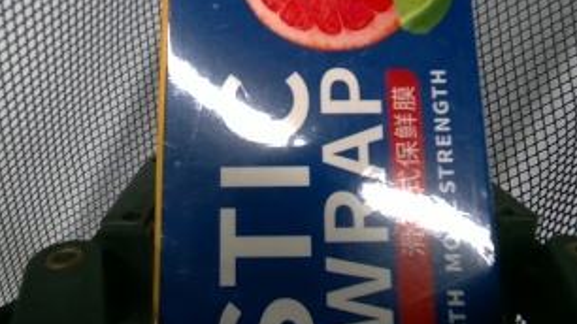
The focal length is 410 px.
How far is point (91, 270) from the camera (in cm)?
6.6
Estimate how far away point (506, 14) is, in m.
0.160
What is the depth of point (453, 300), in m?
0.065
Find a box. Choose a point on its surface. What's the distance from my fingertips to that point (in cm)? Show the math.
Where the fingertips would meet: pixel (297, 170), depth ≈ 11.2 cm
Box: pixel (319, 155), depth ≈ 7.0 cm
Forward = object depth - fingertip depth = 7.0 - 11.2 = -4.2 cm
Right of the fingertips ≈ 0.0 cm
Down from the fingertips ≈ -0.5 cm
Total distance = √(forward² + right² + down²) = √((-4.2)² + 0.0² + (-0.5)²) = 4.2 cm
